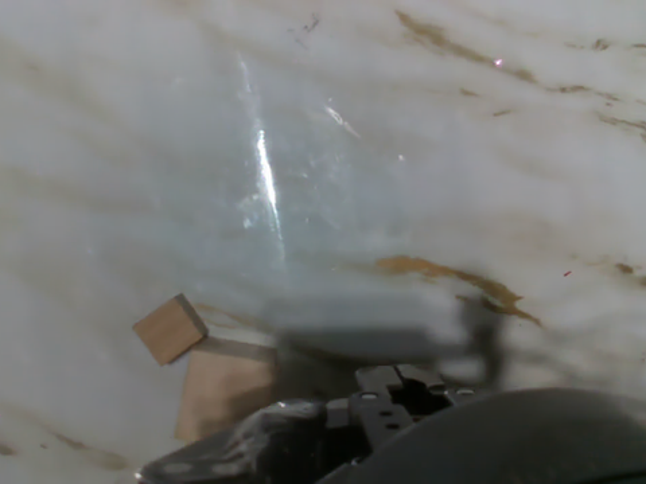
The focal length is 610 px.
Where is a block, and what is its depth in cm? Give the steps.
Position in the image: (171, 330)
Edges: (157, 310), (186, 350)
Span in pixels = √((186 − 157)² + (350 − 310)²) = 49 px
Physical span ≈ 2.9 cm
Distance from the camera = focal length × physical span ÷ span in pixels = 610 × 2.9 ÷ 49 = 36.1 cm
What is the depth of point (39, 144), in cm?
38.0
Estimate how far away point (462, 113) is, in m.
0.39
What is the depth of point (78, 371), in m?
0.38
